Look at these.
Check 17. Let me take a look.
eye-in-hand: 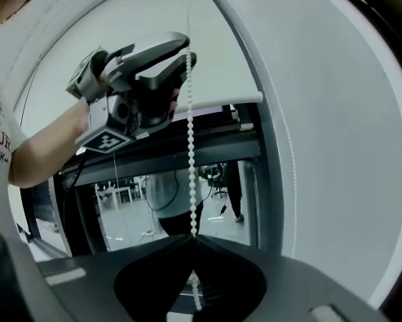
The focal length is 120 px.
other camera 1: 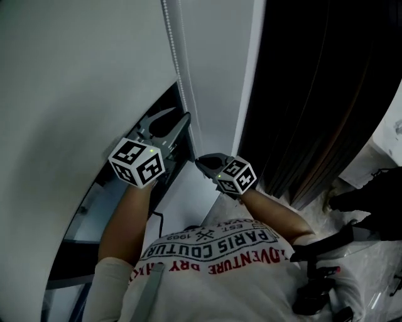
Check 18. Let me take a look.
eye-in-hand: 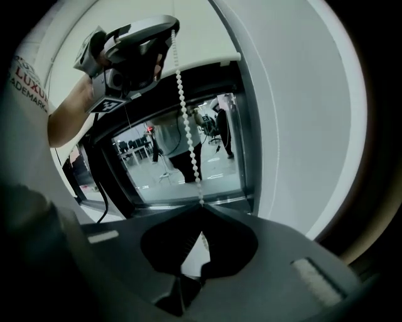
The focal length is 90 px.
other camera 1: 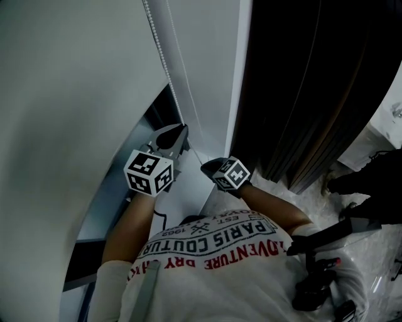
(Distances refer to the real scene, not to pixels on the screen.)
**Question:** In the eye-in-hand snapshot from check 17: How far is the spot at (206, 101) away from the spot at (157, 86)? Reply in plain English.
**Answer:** distance from the spot at (206, 101) to the spot at (157, 86) is roughly 12.2 centimeters

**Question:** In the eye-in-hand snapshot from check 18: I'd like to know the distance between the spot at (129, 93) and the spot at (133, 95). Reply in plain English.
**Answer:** In the real scene, the spot at (129, 93) and the spot at (133, 95) are separated by 0.8 centimeters, point to point.

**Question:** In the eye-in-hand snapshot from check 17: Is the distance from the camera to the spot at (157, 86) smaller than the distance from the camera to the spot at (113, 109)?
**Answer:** no

